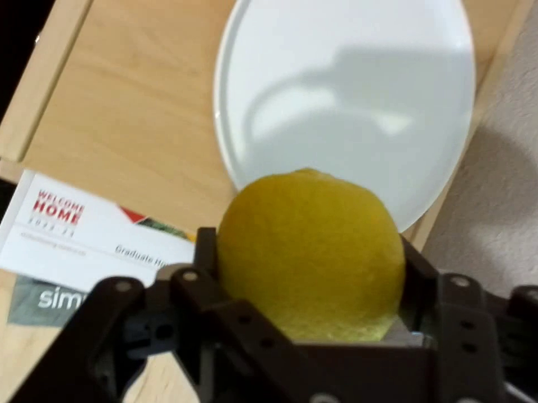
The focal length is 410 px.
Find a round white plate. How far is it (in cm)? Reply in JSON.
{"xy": [343, 95], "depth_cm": 35.7}
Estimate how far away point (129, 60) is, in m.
0.286
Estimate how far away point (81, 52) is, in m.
0.274
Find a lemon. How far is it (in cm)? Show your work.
Pixel: (310, 253)
Edges: (218, 255), (403, 255)
Size in pixels = 403 - 218 = 185 px
Physical size ≈ 6.2 cm
Depth = focal length * physical size / size in pixels = 410 * 6.2 / 185 = 13.7 cm
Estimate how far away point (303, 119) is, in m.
0.348
